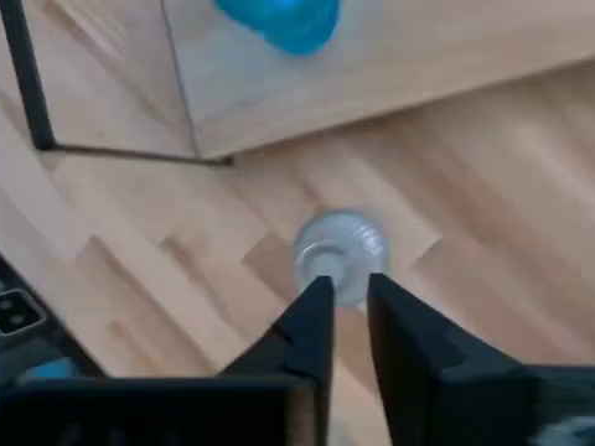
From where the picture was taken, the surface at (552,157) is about 28.2 cm away.
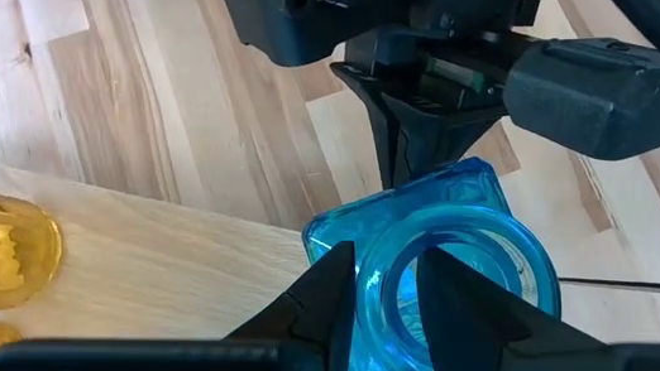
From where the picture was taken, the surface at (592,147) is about 9.1 cm away.
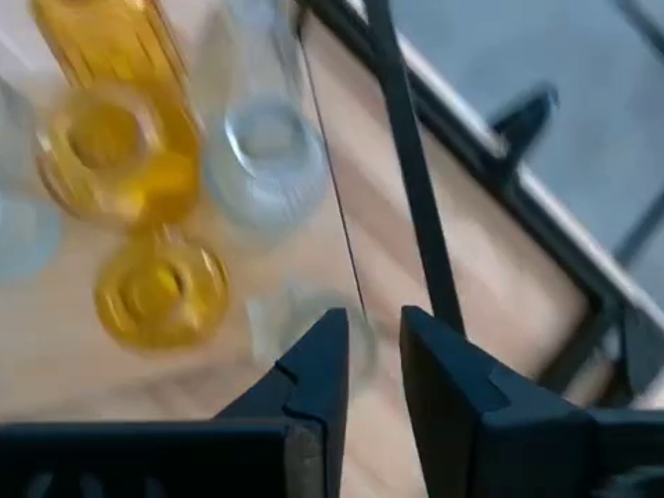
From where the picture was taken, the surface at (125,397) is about 30.8 cm away.
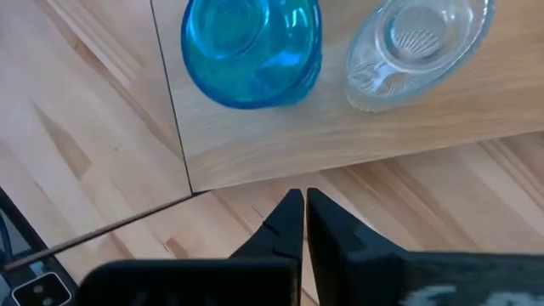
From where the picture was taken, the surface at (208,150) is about 22.5 cm away.
